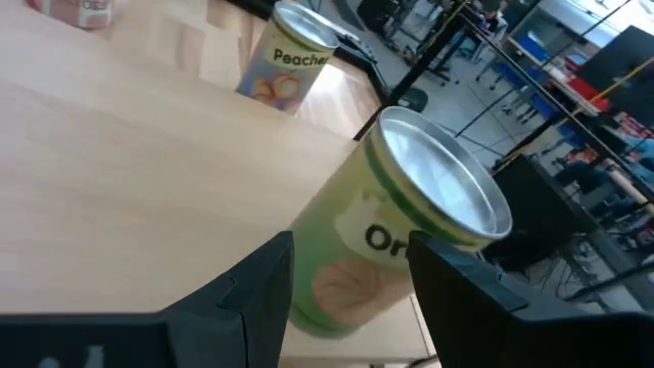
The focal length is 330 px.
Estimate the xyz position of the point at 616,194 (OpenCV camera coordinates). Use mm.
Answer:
(1783, 51, 1997)

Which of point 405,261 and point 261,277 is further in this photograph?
point 405,261

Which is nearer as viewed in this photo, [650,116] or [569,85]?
[650,116]

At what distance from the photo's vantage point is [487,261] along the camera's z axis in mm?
2043

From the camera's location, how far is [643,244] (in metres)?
2.124

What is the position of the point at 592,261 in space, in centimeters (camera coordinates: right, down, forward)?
(171.6, 48.0, 209.8)

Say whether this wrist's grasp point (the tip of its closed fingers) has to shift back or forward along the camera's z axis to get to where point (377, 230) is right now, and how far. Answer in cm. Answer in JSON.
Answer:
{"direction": "forward", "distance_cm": 2.6}

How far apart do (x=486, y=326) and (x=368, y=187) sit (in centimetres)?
7.6

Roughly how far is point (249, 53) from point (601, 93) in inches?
100.41

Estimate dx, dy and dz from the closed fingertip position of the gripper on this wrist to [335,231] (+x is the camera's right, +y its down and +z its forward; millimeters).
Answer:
(-6, 2, 39)

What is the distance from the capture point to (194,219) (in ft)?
0.574

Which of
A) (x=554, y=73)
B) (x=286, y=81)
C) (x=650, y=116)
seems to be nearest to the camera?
(x=286, y=81)

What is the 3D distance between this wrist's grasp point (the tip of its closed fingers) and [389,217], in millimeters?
27

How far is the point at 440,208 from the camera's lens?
0.122 meters

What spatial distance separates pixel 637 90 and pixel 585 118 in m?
0.278

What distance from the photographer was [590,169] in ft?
7.420

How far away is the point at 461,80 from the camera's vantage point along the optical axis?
4679mm

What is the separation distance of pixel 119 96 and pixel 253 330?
19.6 cm

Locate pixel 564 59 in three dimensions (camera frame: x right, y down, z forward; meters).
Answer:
(3.019, -1.595, 4.117)

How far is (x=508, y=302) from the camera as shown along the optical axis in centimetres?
6.1

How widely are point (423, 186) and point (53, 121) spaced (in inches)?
7.22

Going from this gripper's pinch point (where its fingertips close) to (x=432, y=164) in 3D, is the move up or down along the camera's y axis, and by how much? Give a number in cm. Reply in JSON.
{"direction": "up", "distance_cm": 2.8}

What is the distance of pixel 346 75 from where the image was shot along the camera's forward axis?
551 millimetres

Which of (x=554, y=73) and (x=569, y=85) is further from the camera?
(x=554, y=73)

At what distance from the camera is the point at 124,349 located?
0.035m

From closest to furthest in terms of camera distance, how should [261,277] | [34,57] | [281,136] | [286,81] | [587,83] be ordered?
[261,277], [34,57], [281,136], [286,81], [587,83]

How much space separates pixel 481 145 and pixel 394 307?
3587 mm
